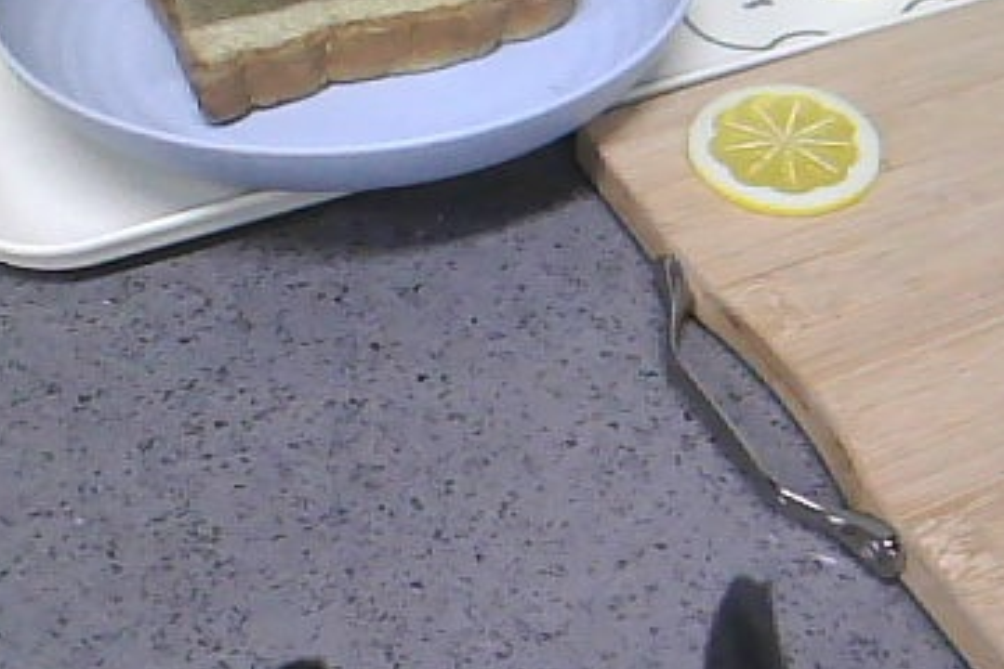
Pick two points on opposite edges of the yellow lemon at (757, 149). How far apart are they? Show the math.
Real span ≈ 5.6 cm
Endpoints: (690, 149), (879, 149)
Apparent span = 879 - 690 = 189 px
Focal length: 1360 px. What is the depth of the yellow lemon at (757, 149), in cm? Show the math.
Depth = focal length × real span / apparent span = 1360 × 5.6 / 189 = 40.3 cm
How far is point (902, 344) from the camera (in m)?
0.36
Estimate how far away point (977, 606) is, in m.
0.31
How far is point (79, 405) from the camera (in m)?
0.37
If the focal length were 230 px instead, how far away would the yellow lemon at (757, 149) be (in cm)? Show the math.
Depth = focal length × real span / apparent span = 230 × 5.6 / 189 = 6.8 cm
